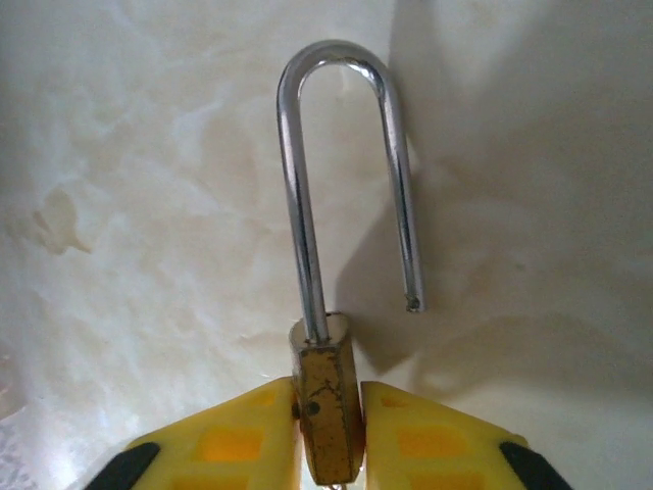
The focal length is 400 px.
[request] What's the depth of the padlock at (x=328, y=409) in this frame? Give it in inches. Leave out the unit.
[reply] 3
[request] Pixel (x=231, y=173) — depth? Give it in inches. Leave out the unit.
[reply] 4
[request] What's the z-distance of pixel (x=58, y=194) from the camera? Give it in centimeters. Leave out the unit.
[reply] 16
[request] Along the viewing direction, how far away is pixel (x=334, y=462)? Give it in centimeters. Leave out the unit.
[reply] 8
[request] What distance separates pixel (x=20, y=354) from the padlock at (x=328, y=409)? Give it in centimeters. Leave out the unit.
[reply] 24
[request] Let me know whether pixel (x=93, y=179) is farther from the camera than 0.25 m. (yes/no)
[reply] no
